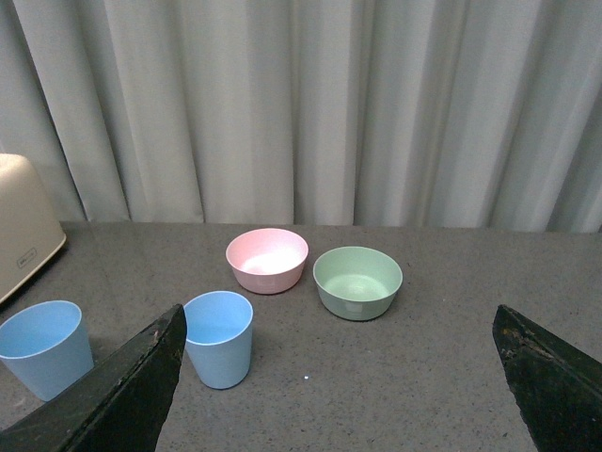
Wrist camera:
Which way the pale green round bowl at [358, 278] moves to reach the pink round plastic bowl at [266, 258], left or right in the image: left.
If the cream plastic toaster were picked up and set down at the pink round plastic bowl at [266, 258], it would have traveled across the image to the right.
